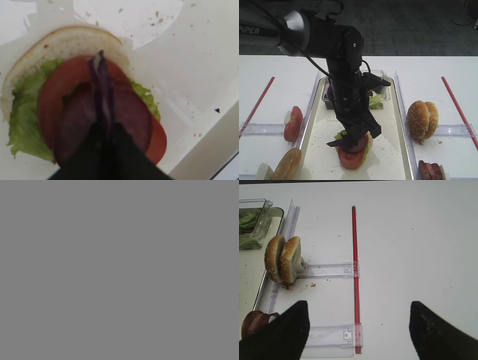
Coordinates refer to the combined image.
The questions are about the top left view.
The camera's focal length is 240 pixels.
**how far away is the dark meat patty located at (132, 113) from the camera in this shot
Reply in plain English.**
The range from the camera to the dark meat patty located at (132, 113) is 129 millimeters.

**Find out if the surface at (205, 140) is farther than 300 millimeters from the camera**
no

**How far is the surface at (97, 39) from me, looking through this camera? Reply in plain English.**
From the lens, the surface at (97, 39) is about 136 millimeters away.

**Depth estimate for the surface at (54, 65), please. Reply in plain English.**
The depth of the surface at (54, 65) is 134 millimeters.

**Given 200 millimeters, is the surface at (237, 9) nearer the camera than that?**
yes

